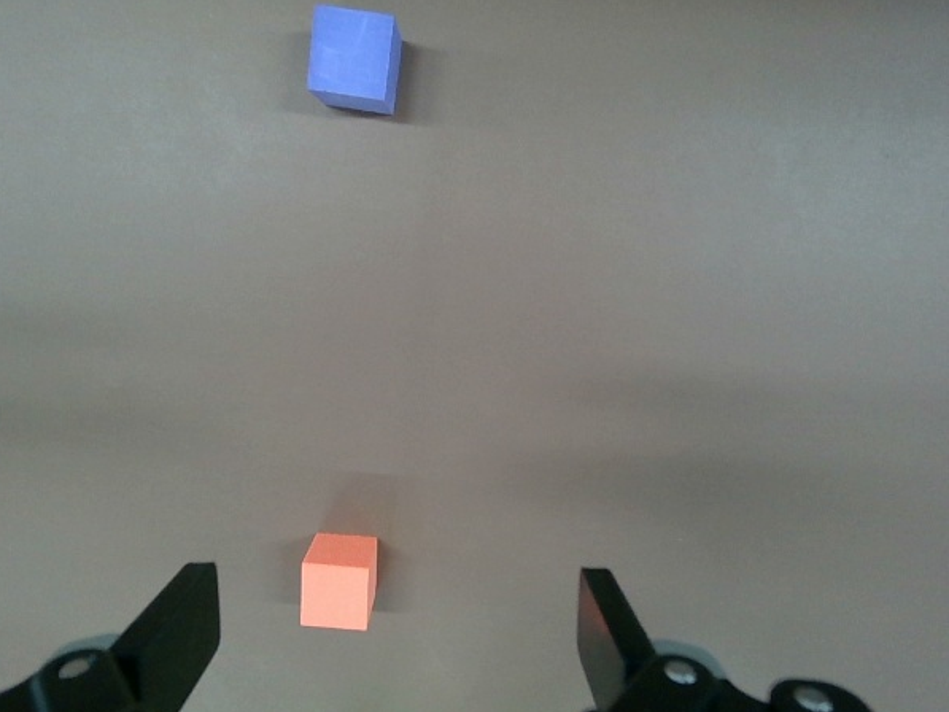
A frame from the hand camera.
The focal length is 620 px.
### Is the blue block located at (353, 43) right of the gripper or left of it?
left

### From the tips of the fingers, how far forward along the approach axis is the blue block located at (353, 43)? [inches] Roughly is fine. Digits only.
13

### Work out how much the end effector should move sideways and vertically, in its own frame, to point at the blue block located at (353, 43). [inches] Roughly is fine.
left by 2 and up by 10

